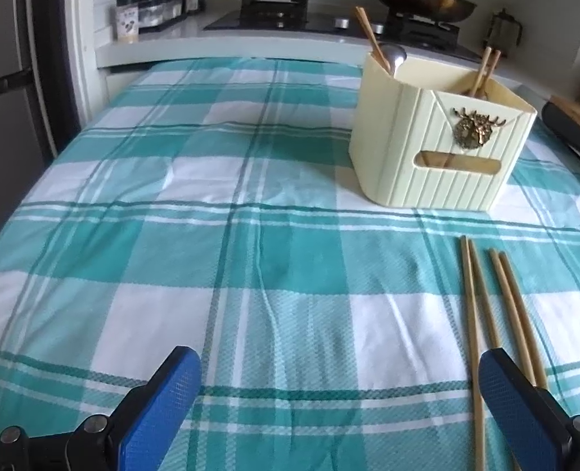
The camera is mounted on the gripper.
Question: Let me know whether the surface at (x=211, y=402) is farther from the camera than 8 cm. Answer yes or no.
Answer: Yes.

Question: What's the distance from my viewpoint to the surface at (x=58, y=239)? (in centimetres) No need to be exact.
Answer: 27 cm.

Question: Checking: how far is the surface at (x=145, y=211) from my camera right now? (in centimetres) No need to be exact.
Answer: 30 cm.

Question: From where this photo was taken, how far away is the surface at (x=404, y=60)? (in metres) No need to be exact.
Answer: 0.33 m.

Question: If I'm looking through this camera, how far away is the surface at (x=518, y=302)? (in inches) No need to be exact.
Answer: 9 in.

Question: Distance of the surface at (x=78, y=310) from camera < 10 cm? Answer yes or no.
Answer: No.

